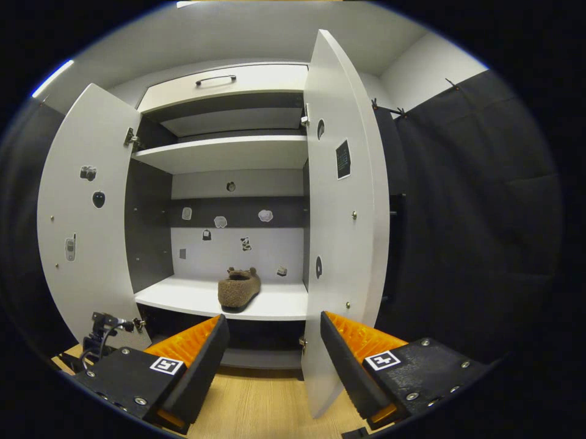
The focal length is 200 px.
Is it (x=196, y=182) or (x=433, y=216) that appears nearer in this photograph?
(x=196, y=182)

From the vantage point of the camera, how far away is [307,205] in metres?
0.629

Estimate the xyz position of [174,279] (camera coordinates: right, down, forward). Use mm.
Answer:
(-452, 264, 615)

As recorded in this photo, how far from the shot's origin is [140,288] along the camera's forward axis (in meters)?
0.440

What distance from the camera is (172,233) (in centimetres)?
68.4

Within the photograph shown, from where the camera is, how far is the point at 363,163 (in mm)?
158

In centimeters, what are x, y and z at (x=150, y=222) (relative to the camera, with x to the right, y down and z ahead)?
(-48.5, 1.0, 53.7)

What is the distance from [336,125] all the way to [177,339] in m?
0.289

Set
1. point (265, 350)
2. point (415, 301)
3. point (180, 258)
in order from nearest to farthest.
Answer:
point (265, 350) → point (180, 258) → point (415, 301)

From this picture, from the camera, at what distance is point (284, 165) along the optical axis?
676 millimetres

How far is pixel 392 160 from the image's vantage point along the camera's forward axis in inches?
39.49

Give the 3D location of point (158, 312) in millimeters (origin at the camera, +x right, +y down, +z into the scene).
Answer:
(-467, 378, 493)

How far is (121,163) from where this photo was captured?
35.0 cm

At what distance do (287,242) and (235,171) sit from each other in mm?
376

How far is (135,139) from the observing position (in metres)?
0.382

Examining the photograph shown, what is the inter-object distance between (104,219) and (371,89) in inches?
72.72

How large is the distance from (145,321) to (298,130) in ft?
3.165

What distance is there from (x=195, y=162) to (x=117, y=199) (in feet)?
0.969

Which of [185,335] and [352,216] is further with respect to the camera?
[352,216]

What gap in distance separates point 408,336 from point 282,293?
92.8 cm

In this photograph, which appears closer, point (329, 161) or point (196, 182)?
point (329, 161)

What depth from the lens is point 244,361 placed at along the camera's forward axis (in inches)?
16.14

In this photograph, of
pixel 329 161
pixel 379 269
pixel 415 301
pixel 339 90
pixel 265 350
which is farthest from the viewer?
pixel 415 301
